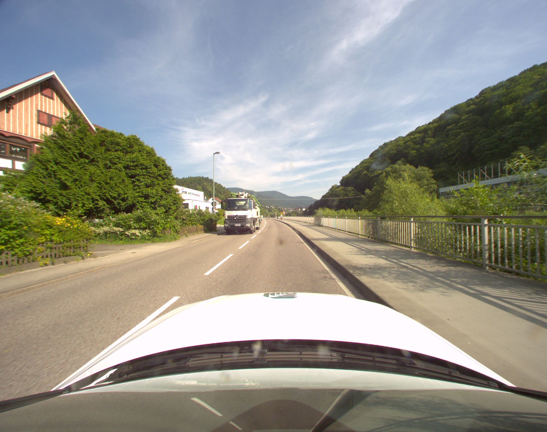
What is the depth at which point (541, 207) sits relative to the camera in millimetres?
3560

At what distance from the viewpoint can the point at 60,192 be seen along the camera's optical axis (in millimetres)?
11817

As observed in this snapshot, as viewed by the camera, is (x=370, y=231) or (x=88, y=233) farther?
(x=370, y=231)

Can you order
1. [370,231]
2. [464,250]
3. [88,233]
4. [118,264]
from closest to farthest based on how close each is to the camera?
[464,250] < [118,264] < [88,233] < [370,231]

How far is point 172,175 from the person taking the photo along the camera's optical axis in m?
19.9

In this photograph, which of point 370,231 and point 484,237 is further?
point 370,231

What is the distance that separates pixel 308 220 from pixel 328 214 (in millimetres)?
9269

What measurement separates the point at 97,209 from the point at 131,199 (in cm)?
206

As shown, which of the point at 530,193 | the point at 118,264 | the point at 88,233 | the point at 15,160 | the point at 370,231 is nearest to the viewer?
the point at 530,193

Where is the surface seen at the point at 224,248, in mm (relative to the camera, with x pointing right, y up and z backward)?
(-2562, -1636, -9990)

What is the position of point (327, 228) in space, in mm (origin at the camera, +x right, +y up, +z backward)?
(4670, -1257, -19202)

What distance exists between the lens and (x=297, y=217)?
43938 millimetres

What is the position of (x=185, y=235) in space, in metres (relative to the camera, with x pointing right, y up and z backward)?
(-6.76, -1.52, -15.09)

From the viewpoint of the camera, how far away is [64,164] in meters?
12.5

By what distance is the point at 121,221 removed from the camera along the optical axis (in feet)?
40.9

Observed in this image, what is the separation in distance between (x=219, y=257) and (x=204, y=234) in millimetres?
10334

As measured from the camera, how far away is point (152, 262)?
284 inches

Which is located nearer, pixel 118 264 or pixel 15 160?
pixel 118 264

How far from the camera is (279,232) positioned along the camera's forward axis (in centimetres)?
1868

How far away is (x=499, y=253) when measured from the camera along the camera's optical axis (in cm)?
470

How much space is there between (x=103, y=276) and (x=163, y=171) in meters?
14.7

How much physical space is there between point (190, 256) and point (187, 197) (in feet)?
125

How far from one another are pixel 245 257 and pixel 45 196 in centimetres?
1275
